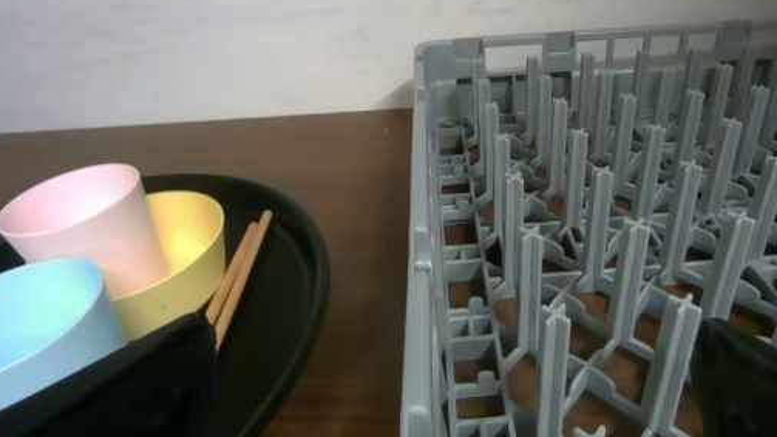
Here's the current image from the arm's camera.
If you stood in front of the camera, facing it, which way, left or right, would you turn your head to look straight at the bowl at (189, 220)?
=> Right
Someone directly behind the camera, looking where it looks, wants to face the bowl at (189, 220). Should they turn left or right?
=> Left
